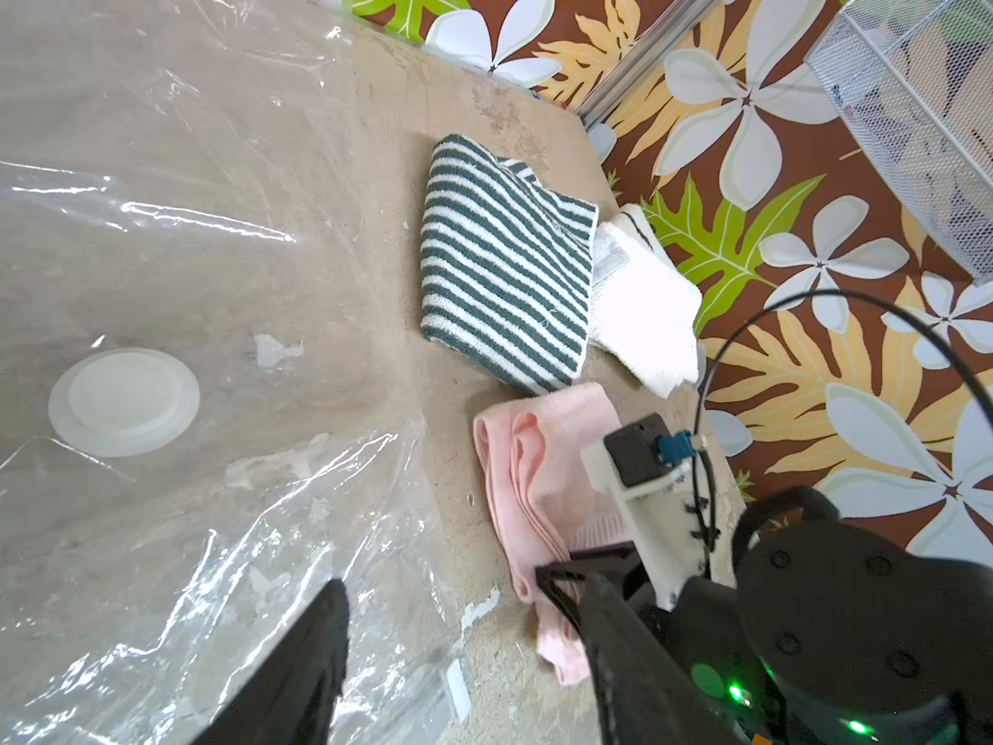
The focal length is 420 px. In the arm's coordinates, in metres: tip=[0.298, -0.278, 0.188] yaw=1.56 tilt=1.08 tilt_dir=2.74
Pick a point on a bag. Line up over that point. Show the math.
Bag: pixel (139, 194)
Where the gripper would land: (281, 602)
Offset right in the image ≈ -0.124 m
Offset up in the image ≈ 0.204 m
Image right, in the arm's axes = (cos(yaw), sin(yaw)) = (cos(1.56), sin(1.56)) = (0.011, 1.000)
Image up, in the arm's axes = (-sin(yaw), cos(yaw)) = (-1.000, 0.011)
Move = offset right × image right + offset up × image up = -0.124 × (0.011, 1.000) + 0.204 × (-1.000, 0.011) = (-0.205, -0.122) m
Target = tip + move = (0.298, -0.278) + (-0.205, -0.122) = (0.093, -0.400) m
Distance to move = √((-0.205)² + (-0.122)²) = 0.239 m
Lined up already (within 0.02 m)? 0.239 ≥ 0.02, so no
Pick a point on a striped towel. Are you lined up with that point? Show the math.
Striped towel: pixel (498, 259)
Where the gripper would land: (281, 602)
Offset right in the image ≈ 0.129 m
Offset up in the image ≈ 0.260 m
Image right, in the arm's axes = (cos(yaw), sin(yaw)) = (cos(1.56), sin(1.56)) = (0.011, 1.000)
Image up, in the arm's axes = (-sin(yaw), cos(yaw)) = (-1.000, 0.011)
Move = offset right × image right + offset up × image up = 0.129 × (0.011, 1.000) + 0.260 × (-1.000, 0.011) = (-0.259, 0.132) m
Target = tip + move = (0.298, -0.278) + (-0.259, 0.132) = (0.039, -0.146) m
Distance to move = √((-0.259)² + 0.132²) = 0.291 m
Lined up (within 0.02 m)? 0.291 ≥ 0.02, so no
